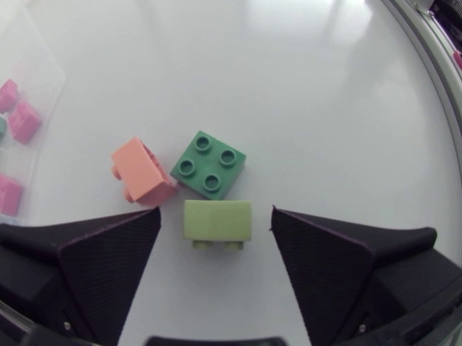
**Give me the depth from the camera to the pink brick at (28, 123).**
15.1 cm

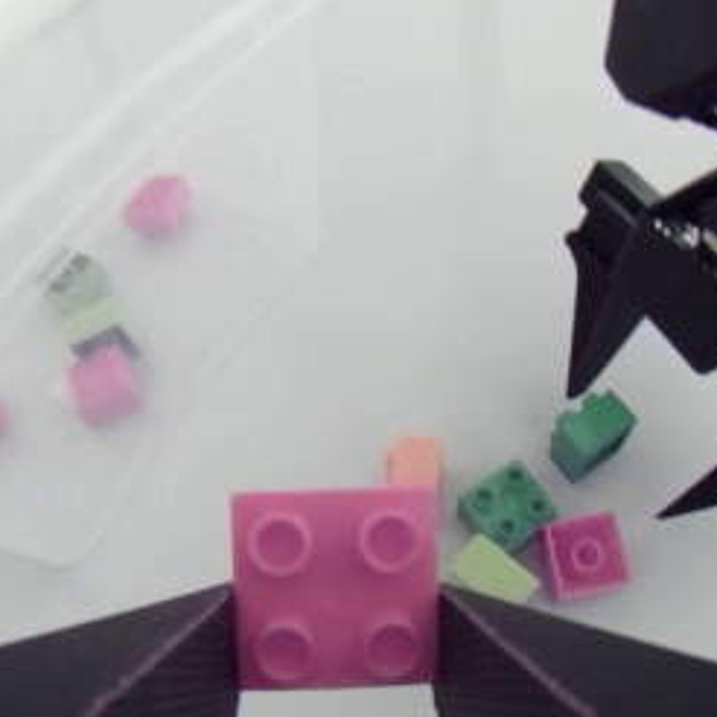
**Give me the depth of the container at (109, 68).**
33.3 cm

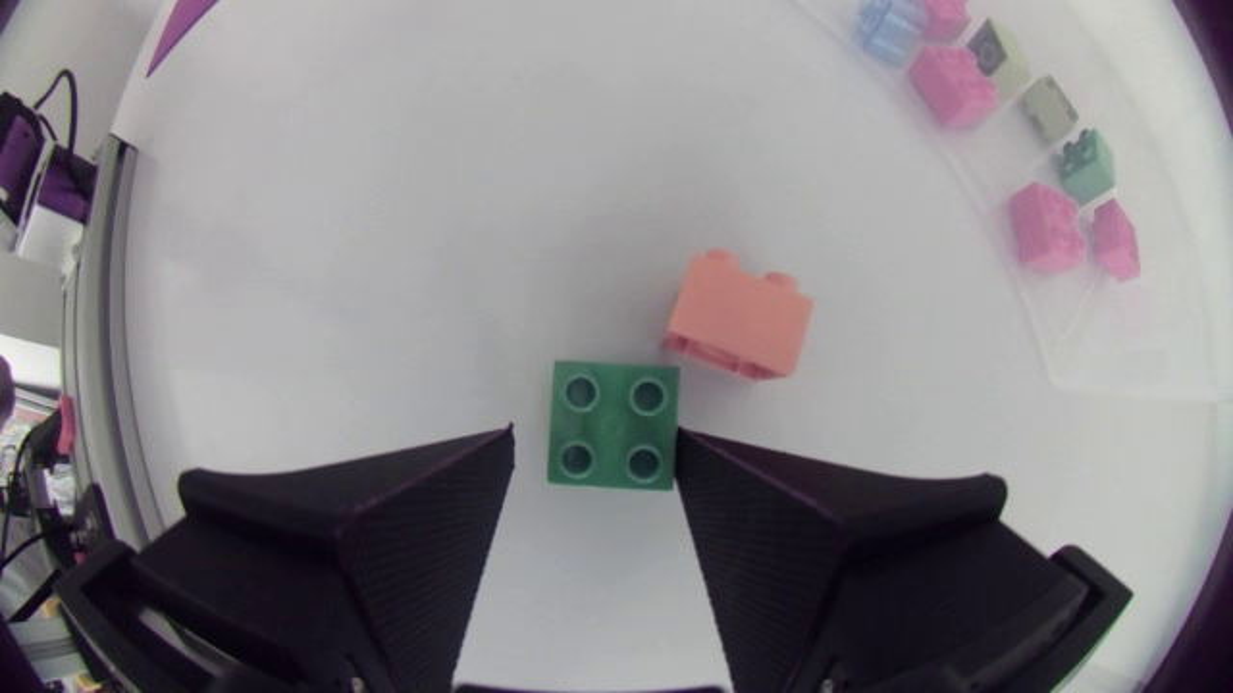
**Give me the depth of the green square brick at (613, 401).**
10.4 cm

